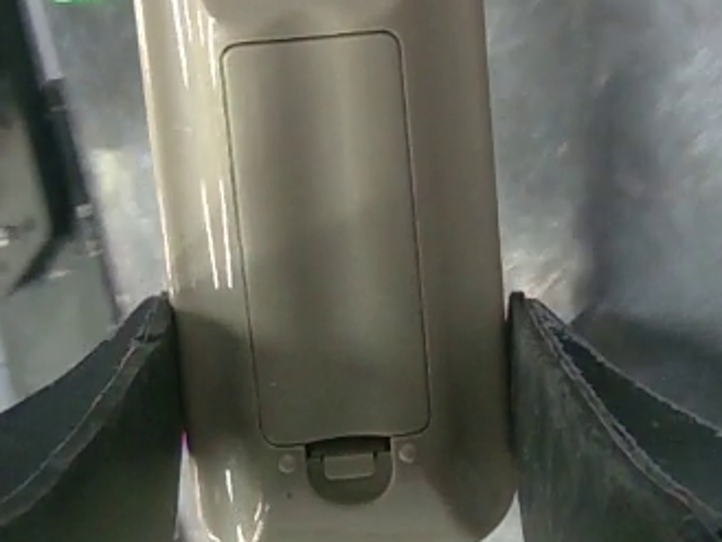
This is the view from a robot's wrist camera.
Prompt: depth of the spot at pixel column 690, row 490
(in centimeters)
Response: 7.5cm

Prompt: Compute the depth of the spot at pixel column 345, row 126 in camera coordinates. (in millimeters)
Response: 125mm

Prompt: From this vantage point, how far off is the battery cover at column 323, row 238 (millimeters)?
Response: 127mm

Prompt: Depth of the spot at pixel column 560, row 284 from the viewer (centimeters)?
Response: 15.5cm

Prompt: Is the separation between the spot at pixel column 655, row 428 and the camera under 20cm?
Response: yes

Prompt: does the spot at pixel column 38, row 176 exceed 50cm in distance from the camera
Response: no

